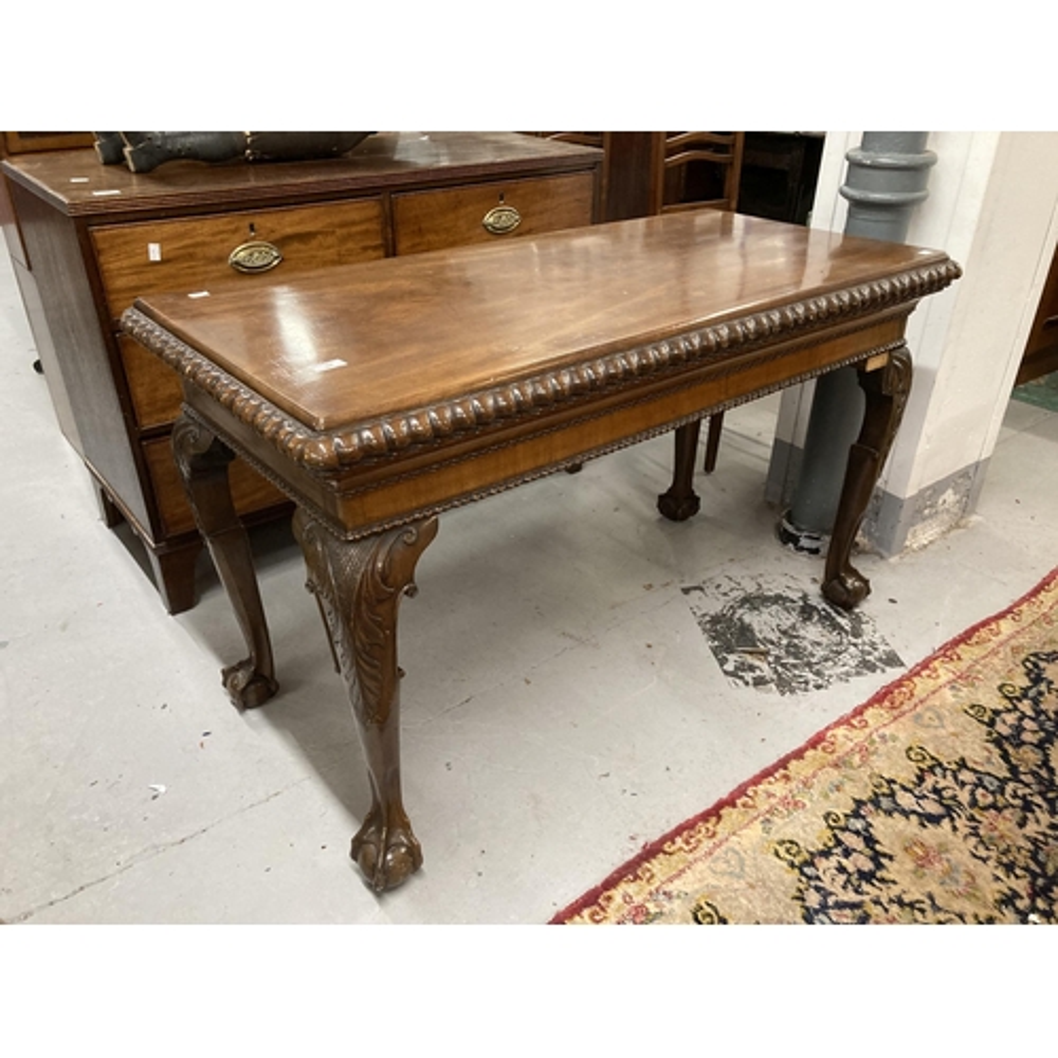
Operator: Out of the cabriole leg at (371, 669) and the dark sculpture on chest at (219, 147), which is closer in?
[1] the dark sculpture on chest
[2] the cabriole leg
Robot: 2
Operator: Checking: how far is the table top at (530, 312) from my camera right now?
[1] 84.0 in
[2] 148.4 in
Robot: 1
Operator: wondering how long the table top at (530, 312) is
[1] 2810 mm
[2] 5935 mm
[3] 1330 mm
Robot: 3
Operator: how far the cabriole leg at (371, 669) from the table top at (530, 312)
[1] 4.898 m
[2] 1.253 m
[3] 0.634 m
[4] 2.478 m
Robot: 3
